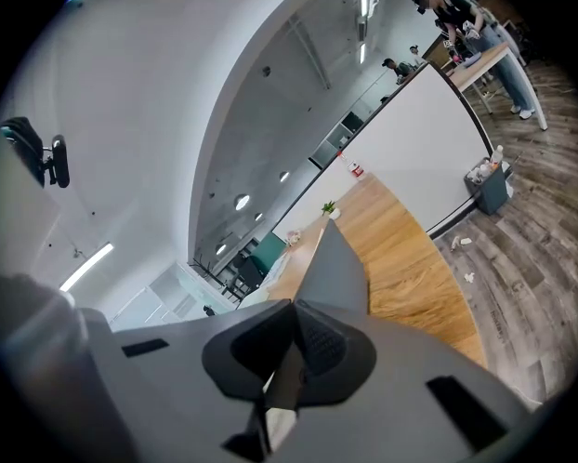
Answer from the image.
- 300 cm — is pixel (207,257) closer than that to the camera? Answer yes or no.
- no
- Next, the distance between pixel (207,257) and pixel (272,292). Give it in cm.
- about 520.1 cm
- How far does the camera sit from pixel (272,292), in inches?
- about 26.2 in
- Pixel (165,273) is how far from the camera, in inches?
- about 103.2 in
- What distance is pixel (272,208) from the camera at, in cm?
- about 717.1 cm
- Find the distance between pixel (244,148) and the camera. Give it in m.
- about 3.582 m
